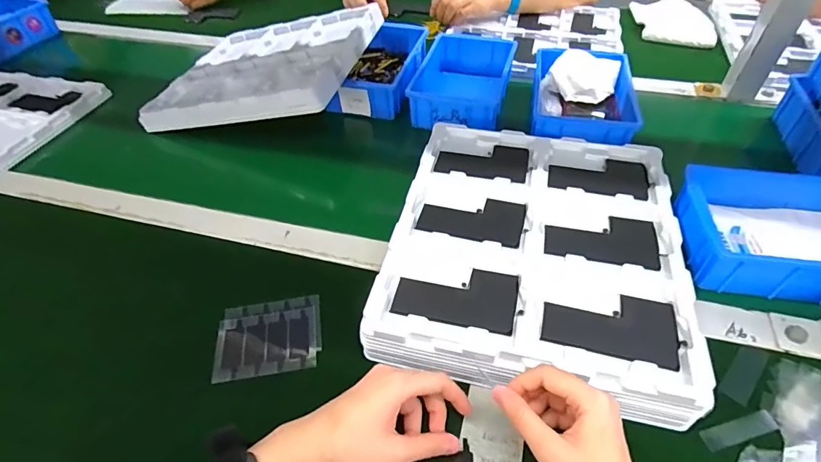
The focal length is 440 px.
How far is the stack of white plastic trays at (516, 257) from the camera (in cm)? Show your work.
Endpoints: (364, 305), (715, 386)
Physical size: about 37.4 cm
Apparent size = sqrt((715 - 364)^2 + (386 - 305)^2) = 360 px
Distance from the camera = focal length * physical size / apparent size = 440 * 37.4 / 360 = 45.7 cm
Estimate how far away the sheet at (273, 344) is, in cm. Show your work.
Endpoints: (215, 349), (321, 332)
Physical size: about 10.4 cm
Apparent size = sqrt((321 - 215)^2 + (349 - 332)^2) = 107 px
Distance from the camera = focal length * physical size / apparent size = 440 * 10.4 / 107 = 42.8 cm
